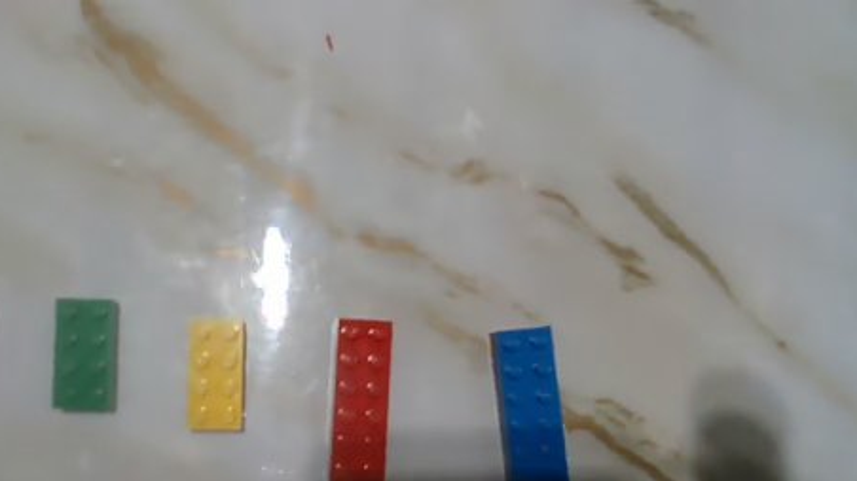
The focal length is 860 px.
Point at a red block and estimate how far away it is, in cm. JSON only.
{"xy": [364, 334], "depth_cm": 25.1}
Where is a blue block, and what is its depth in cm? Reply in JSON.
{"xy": [522, 349], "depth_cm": 24.9}
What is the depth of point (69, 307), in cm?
24.5
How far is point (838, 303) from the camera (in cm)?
25.9
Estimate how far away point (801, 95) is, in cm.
26.2
